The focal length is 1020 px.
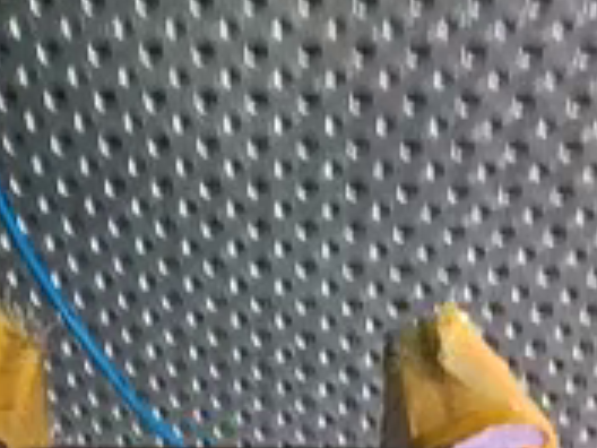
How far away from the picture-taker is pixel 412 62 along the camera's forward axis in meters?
0.39

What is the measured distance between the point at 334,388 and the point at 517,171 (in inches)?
5.52

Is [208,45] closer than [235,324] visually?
Yes

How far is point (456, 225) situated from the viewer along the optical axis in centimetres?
42.7

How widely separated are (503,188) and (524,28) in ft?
0.23

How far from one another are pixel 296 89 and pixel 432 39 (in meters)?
0.05

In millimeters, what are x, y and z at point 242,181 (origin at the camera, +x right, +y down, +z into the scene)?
(-23, -17, 416)

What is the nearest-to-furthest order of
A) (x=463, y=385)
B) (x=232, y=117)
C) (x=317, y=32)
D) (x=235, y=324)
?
(x=463, y=385) < (x=317, y=32) < (x=232, y=117) < (x=235, y=324)

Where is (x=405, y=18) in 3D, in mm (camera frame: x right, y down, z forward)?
(39, -75, 374)

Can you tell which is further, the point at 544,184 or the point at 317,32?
the point at 544,184

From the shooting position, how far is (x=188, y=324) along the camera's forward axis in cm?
46.1

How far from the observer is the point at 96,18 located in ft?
1.23

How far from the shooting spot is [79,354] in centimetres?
47.4

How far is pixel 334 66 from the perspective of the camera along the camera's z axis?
385 millimetres

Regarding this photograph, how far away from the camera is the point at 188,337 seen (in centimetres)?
46.6

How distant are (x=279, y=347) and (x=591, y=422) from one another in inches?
5.83

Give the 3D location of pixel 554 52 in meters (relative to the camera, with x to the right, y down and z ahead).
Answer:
(0.093, -0.062, 0.381)

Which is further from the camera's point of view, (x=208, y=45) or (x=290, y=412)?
(x=290, y=412)

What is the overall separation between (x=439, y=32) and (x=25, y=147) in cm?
17.1

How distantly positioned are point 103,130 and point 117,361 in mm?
126

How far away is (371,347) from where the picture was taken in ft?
1.53

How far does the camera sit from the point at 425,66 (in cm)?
38.5

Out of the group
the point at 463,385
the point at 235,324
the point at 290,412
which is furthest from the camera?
the point at 290,412
